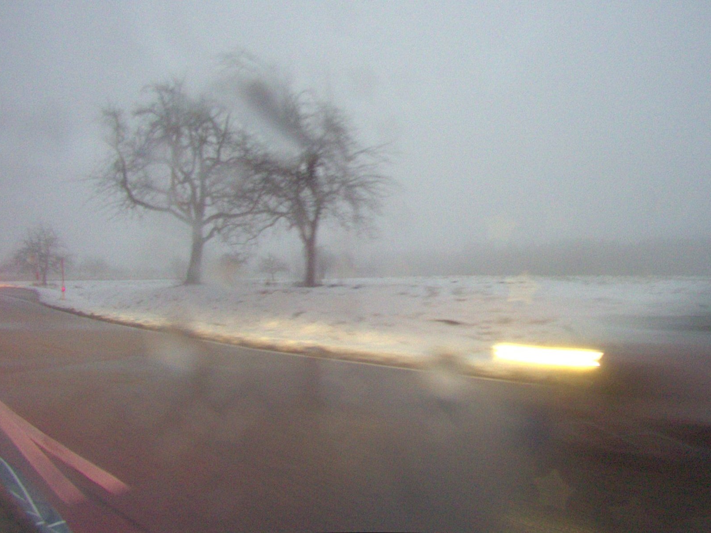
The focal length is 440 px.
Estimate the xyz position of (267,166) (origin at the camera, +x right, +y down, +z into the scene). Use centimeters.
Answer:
(-52, -58, 266)

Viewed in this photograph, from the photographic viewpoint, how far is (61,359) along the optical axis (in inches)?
333

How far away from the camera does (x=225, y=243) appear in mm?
16218

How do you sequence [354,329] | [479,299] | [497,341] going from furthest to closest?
[354,329] > [479,299] > [497,341]

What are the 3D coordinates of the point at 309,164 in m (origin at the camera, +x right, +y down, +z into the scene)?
(-0.24, -0.54, 2.43)

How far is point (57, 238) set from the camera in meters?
54.5

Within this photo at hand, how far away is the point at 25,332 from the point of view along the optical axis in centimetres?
1288

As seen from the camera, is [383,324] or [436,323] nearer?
[436,323]

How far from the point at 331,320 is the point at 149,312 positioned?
10.6m

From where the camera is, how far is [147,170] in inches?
714

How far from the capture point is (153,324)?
13.8 metres

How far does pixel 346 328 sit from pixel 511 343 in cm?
439

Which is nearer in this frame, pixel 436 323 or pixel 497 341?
pixel 497 341

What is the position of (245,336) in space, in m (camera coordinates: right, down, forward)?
(-2.69, 1.67, 11.01)

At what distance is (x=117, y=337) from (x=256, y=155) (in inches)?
419

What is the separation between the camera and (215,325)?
14.0m

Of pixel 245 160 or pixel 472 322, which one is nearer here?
pixel 245 160

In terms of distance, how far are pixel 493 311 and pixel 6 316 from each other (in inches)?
752

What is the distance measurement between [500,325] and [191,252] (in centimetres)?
1677

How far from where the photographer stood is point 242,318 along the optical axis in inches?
580

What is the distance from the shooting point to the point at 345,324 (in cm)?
1182

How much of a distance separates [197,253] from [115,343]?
11709 millimetres

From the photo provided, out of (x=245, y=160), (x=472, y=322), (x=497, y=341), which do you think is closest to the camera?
(x=245, y=160)
